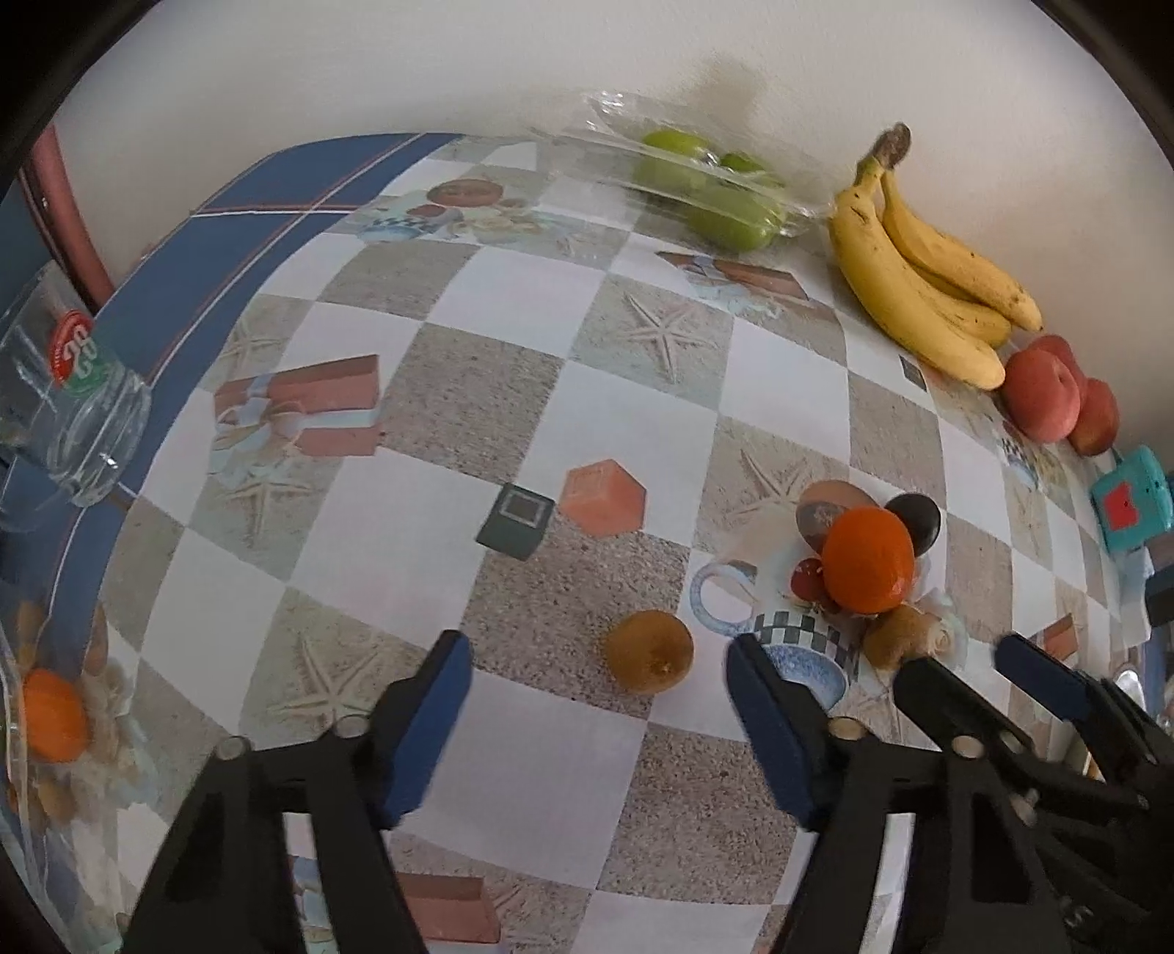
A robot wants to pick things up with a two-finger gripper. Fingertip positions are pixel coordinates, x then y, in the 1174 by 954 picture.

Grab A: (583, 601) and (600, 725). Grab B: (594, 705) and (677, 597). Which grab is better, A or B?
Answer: B

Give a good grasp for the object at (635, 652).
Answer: [[617, 586], [668, 724]]

